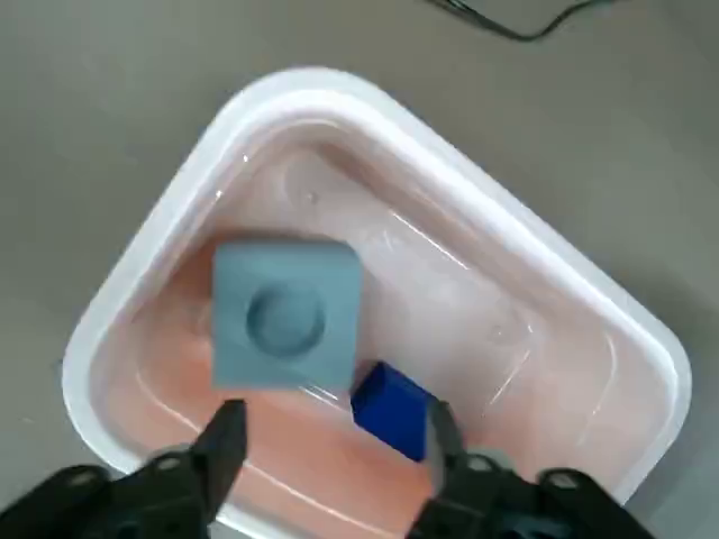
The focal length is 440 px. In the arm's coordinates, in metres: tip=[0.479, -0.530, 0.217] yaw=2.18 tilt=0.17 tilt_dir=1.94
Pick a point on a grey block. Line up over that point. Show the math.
Grey block: pixel (287, 316)
Where the gripper would land: (317, 309)
Offset right in the image ≈ -0.021 m
Offset up in the image ≈ -0.005 m
Image right, in the arm's axes = (cos(yaw), sin(yaw)) = (cos(2.18), sin(2.18)) = (-0.572, 0.820)
Image up, in the arm's axes = (-sin(yaw), cos(yaw)) = (-0.820, -0.572)
Move = offset right × image right + offset up × image up = -0.021 × (-0.572, 0.820) + (-0.005) × (-0.820, -0.572) = (0.016, -0.014) m
Target = tip + move = (0.479, -0.530) + (0.016, -0.014) = (0.495, -0.544) m
Length of the move = √(0.016² + (-0.014)²) = 0.021 m
Already lined up (within 0.02 m)? 0.021 ≥ 0.02, so no
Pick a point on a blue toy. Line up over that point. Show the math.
Blue toy: pixel (393, 410)
Where the gripper would land: (317, 309)
Offset right in the image ≈ 0.061 m
Offset up in the image ≈ -0.094 m
Image right, in the arm's axes = (cos(yaw), sin(yaw)) = (cos(2.18), sin(2.18)) = (-0.572, 0.820)
Image up, in the arm's axes = (-sin(yaw), cos(yaw)) = (-0.820, -0.572)
Move = offset right × image right + offset up × image up = 0.061 × (-0.572, 0.820) + (-0.094) × (-0.820, -0.572) = (0.042, 0.104) m
Target = tip + move = (0.479, -0.530) + (0.042, 0.104) = (0.521, -0.426) m
Length of the move = √(0.042² + 0.104²) = 0.112 m
Already lined up (within 0.02 m)? 0.112 ≥ 0.02, so no
